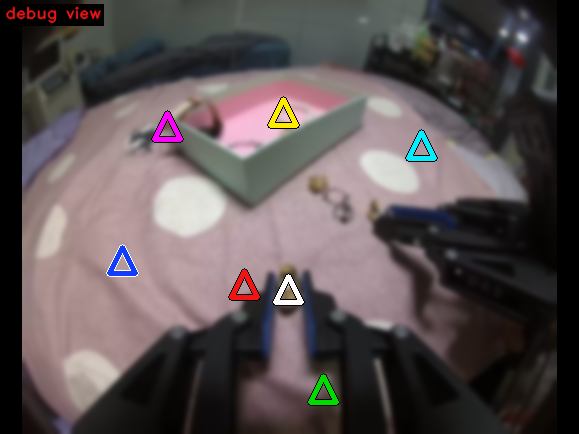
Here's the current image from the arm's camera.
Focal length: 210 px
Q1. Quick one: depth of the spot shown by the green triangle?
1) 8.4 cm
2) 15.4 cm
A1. 1

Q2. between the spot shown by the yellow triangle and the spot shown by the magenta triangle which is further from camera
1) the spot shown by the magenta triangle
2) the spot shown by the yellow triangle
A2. 2

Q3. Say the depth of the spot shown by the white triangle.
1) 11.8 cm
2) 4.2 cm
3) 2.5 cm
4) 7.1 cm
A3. 1

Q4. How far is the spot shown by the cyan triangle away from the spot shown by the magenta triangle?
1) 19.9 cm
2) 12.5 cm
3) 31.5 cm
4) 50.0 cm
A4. 3

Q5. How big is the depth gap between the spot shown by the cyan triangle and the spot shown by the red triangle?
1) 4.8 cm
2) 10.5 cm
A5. 2

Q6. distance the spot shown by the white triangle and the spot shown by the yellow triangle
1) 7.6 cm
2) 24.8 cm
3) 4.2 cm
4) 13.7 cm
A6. 2

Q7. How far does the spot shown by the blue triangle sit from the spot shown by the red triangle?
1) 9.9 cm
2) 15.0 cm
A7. 1

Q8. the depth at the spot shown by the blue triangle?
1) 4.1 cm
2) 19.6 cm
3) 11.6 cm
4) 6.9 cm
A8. 3

